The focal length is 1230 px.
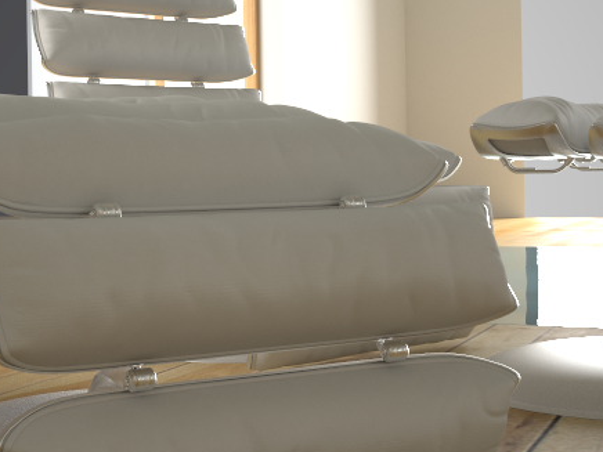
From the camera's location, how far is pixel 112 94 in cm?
244

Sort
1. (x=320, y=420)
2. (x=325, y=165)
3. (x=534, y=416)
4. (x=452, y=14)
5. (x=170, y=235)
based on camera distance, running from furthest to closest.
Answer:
(x=452, y=14), (x=534, y=416), (x=325, y=165), (x=320, y=420), (x=170, y=235)

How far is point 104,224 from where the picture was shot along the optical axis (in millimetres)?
1049

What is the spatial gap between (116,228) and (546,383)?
90 centimetres

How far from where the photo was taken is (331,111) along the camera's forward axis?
6.57 m

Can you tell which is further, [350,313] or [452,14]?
[452,14]

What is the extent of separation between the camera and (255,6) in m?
5.93

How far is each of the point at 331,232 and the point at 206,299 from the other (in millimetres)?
156

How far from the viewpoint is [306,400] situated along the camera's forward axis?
1.15 meters

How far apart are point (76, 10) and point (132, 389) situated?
161 cm

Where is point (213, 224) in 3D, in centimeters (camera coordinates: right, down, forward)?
(-8, 0, 110)

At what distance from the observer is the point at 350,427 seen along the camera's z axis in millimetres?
1161

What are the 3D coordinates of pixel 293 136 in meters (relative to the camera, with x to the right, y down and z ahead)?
(-0.01, -0.09, 1.28)

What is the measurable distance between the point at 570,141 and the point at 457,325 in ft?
1.75

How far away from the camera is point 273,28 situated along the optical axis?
19.5ft

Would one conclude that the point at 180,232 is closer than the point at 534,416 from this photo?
Yes

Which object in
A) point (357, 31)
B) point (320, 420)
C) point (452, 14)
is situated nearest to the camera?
point (320, 420)

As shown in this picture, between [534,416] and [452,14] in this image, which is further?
[452,14]

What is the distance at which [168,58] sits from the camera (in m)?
2.59

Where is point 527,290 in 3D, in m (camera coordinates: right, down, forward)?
(0.60, 0.17, 3.31)

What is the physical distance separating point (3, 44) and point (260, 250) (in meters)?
3.12

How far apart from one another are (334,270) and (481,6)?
22.3 ft

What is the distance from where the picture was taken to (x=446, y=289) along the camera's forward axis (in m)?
1.22
